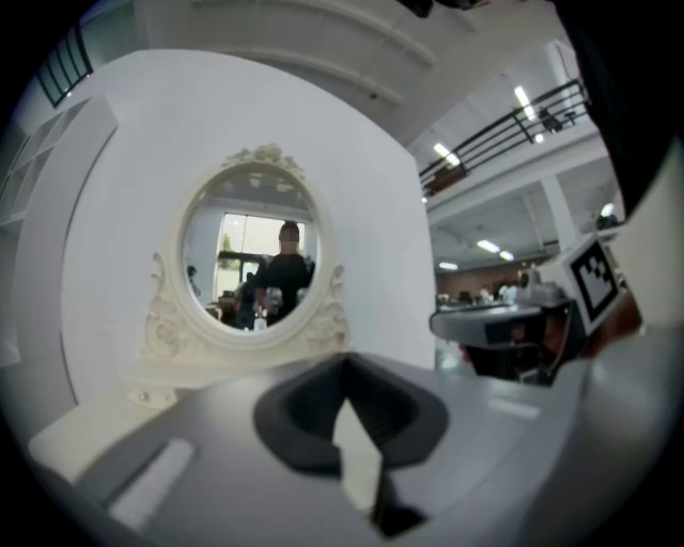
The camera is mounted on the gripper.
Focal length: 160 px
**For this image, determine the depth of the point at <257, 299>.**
Roughly 47.5 cm.

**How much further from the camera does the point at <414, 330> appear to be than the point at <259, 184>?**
Roughly 22.0 cm.

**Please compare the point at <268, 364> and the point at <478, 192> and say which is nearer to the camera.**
The point at <268, 364>.

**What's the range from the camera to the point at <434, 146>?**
Roughly 364.1 cm.

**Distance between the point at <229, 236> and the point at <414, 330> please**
Roughly 87.6 cm.

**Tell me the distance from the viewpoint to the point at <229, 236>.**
Roughly 46.7 cm.

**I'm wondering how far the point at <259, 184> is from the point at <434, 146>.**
Roughly 549.0 cm.

